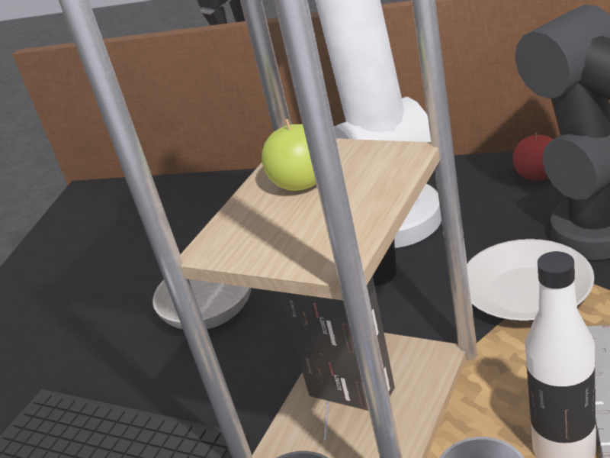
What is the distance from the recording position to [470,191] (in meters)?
1.220

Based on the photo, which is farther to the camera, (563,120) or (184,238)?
(184,238)

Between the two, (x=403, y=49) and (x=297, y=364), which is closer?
(x=297, y=364)

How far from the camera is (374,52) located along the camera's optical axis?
1.029 meters

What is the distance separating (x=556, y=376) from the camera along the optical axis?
71.8cm

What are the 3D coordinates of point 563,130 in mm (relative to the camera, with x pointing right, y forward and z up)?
(312, 982, 118)

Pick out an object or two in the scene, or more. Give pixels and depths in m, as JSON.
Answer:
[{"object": "plate", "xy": [516, 278], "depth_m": 1.028}]

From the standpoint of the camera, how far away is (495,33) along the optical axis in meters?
1.187

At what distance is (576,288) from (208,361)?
1.548 ft

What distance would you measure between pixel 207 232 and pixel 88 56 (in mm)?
208

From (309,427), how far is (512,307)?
29.3 centimetres

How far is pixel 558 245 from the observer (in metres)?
1.035

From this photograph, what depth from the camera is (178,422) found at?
927mm

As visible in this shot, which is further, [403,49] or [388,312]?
[403,49]

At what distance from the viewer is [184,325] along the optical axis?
2.413 feet

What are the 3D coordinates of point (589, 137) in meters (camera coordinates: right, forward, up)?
(0.337, 0.964, 0.109)

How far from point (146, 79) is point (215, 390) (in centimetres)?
73.3

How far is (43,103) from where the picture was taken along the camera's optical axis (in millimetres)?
1438
